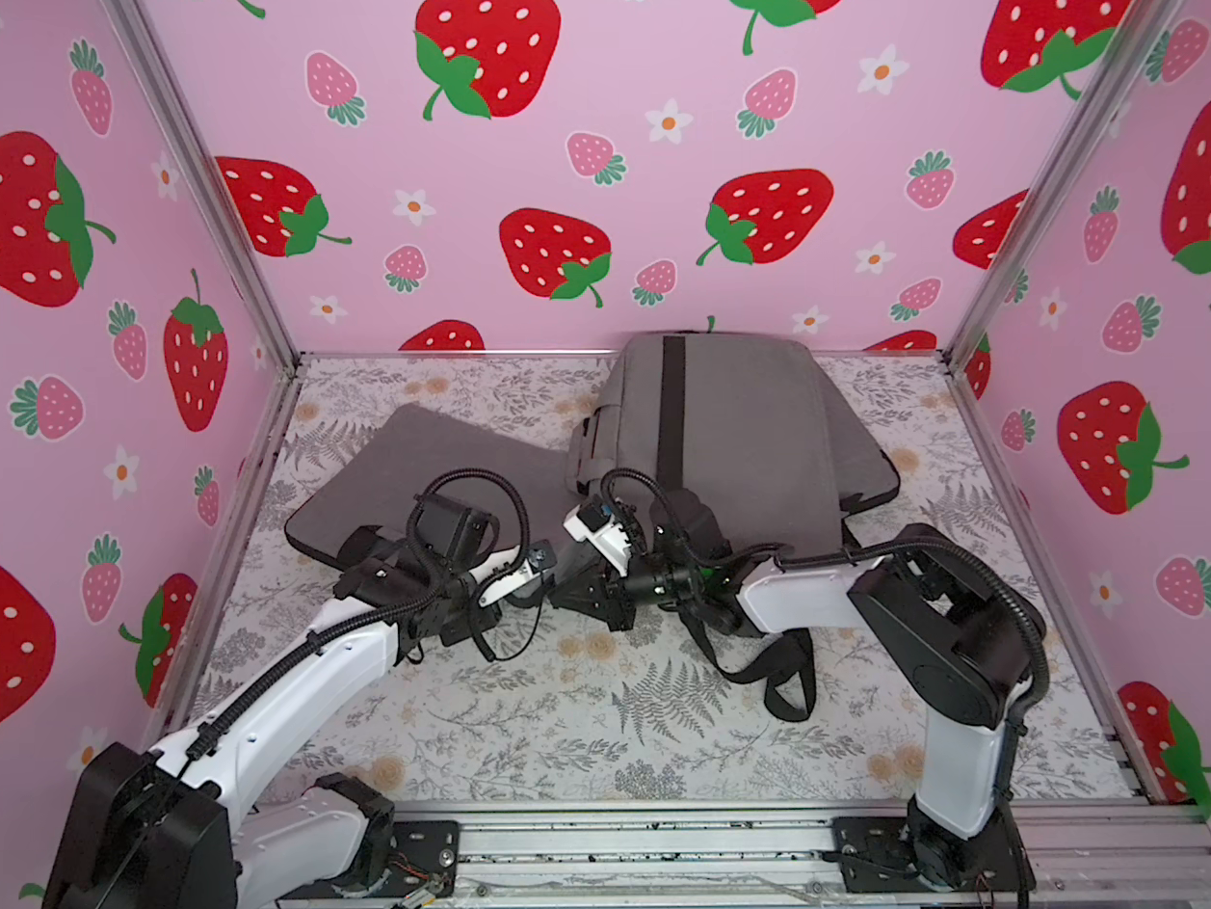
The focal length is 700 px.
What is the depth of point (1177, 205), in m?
0.81
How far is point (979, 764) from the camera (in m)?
0.57
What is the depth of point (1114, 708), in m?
0.91
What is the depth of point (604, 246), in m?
1.11
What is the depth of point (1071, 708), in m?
0.86
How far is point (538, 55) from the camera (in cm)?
89.0
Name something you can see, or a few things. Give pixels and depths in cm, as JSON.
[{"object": "aluminium frame rail front", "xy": [755, 878], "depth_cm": 74.4}]
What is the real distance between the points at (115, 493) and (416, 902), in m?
0.57
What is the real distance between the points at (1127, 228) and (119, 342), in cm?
126.1
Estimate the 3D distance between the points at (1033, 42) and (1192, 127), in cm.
20.9
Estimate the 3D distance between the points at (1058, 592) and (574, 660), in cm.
70.2
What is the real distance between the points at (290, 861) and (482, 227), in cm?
84.2
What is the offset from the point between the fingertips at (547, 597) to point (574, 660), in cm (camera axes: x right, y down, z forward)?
3.2, 9.1, 4.0
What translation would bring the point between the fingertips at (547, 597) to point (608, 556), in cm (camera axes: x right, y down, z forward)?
7.2, -6.0, -5.5
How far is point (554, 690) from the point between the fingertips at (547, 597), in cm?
12.2
